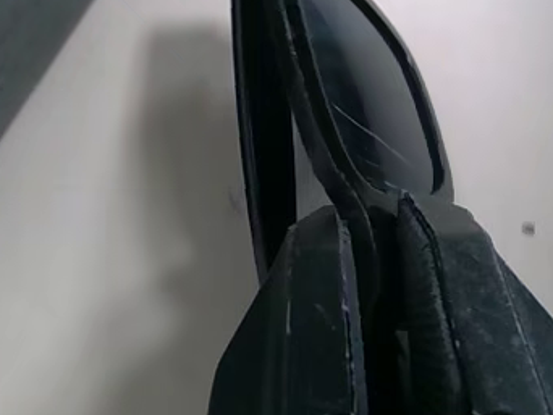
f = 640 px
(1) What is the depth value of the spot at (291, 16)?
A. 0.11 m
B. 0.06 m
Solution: A.
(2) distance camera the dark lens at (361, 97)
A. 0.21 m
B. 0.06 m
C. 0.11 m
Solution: C.
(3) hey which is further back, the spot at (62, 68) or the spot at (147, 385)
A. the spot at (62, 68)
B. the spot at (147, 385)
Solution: A.
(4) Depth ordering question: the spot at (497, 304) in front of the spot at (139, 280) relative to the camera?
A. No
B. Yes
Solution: B.
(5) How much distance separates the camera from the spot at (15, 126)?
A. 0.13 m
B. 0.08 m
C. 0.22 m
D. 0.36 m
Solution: A.
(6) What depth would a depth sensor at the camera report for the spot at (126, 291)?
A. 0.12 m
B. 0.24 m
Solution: A.
